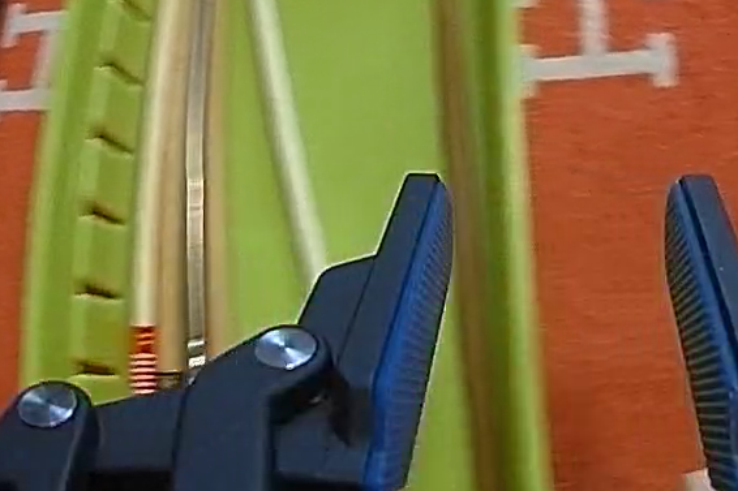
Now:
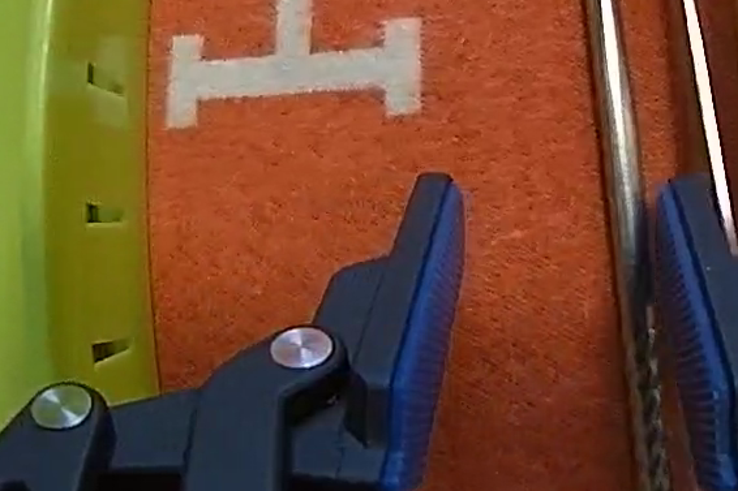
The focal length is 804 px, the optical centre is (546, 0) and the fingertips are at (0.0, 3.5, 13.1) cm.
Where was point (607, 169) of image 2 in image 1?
out of view
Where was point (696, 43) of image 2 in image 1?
out of view
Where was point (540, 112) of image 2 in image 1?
out of view
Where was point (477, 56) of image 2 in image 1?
[707, 53]
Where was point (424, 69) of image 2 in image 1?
[676, 61]
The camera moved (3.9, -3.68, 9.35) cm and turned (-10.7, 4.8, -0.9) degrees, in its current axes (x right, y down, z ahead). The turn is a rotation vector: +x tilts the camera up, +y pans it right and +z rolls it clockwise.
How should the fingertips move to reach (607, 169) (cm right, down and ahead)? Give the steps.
Match in image 1: out of view, so can't triangulate
Estimated depth ≈ 13.2 cm
Right of the camera = (x - centre x) · depth / focal length = (607 - 546) · 13.2 / 804 = 1.0 cm
Down from the camera = (y - centre y) · depth / focal length = (169 - 0) · 13.2 / 804 = 2.8 cm
Offset = (right, down, depth) - fingertips = (1.0, 2.8, 13.2) - (0.0, 3.5, 13.1) = (1.0, -0.7, 0.1) cm
Would closing now pinch that exact spot? yes
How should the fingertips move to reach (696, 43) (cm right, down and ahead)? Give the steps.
Match in image 1: out of view, so can't triangulate
Estimated depth ≈ 14.1 cm
Right of the camera = (x - centre x) · depth / focal length = (696 - 546) · 14.1 / 804 = 2.6 cm
Down from the camera = (y - centre y) · depth / focal length = (43 - 0) · 14.1 / 804 = 0.8 cm
Offset = (right, down, depth) - fingertips = (2.6, 0.8, 14.1) - (0.0, 3.5, 13.1) = (2.6, -2.7, 1.0) cm
Would closing now pinch that exact spot? no
